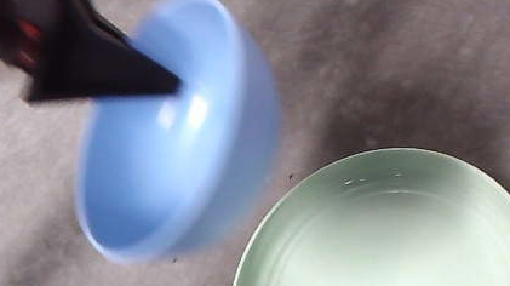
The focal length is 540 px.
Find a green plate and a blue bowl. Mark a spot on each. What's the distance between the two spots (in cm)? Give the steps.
Green plate: at (399, 256), depth ≈ 35.3 cm
Blue bowl: at (175, 165), depth ≈ 36.2 cm
Difference across the image ≈ 15.8 cm
Depth difference = 36.2 − 35.3 = 0.9 cm
Straight-line distance = √(difference across the image² + depth difference²) = √(15.8² + 0.9²) = 15.8 cm
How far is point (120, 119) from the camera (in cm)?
35.8
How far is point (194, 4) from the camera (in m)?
0.309
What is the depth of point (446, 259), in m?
0.338
